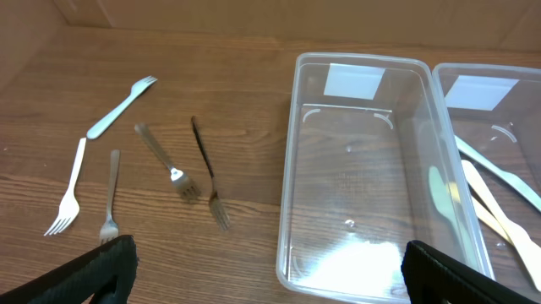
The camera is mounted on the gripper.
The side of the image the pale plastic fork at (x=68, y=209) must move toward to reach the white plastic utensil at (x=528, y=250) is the right.
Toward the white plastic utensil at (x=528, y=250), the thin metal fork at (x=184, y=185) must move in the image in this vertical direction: down.
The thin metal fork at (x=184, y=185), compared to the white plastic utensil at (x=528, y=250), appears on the left side in the image.
